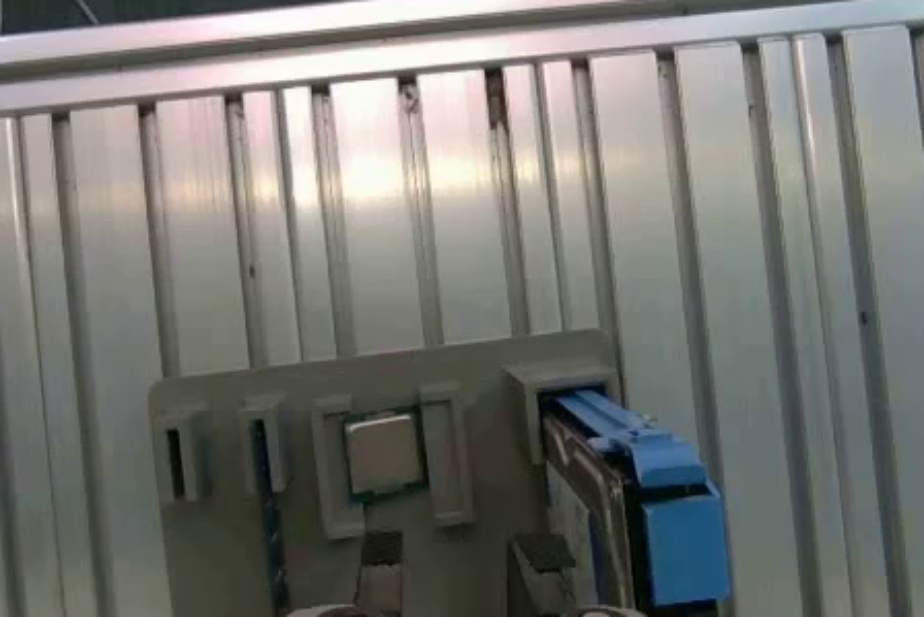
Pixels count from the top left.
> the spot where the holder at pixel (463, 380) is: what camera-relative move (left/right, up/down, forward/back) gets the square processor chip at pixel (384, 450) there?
Right 3.4cm; up 2.9cm; forward 0.9cm
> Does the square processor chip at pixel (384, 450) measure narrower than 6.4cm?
Yes
